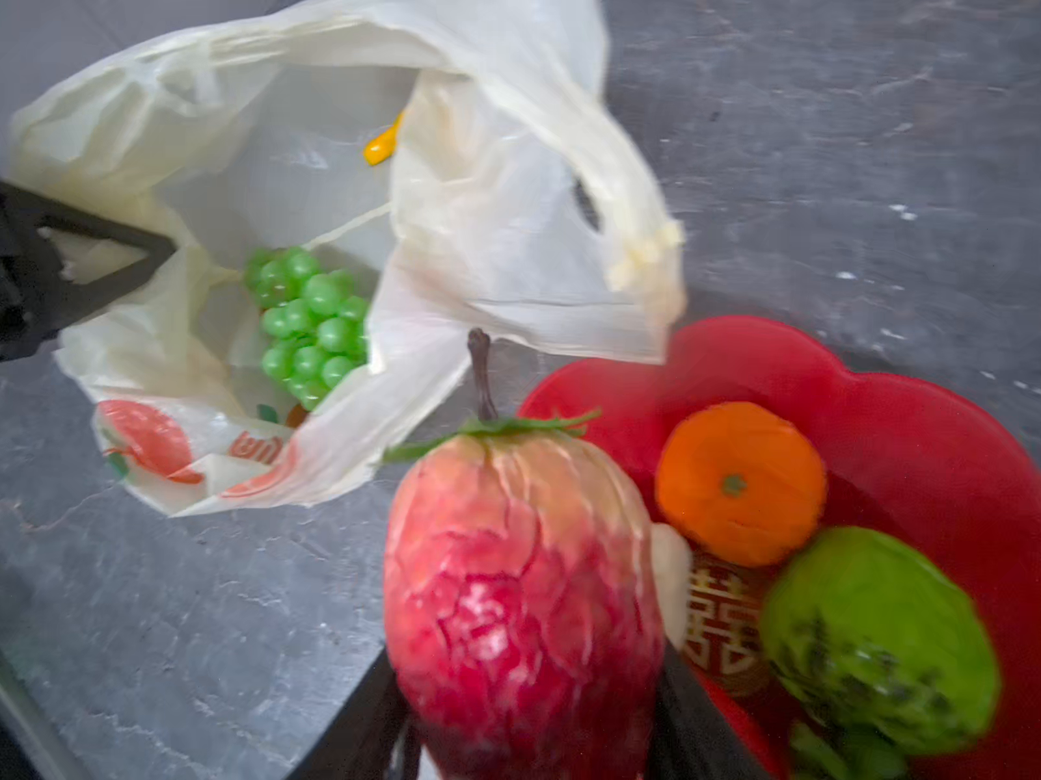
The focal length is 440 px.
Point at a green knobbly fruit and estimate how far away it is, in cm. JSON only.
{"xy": [875, 642], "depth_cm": 14.5}
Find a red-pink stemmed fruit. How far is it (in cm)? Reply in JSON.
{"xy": [517, 574], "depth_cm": 6.7}
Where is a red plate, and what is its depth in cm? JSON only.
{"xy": [950, 439], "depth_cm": 18.5}
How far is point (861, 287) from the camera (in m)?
0.253
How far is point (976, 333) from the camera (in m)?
0.233
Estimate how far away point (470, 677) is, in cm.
6.5
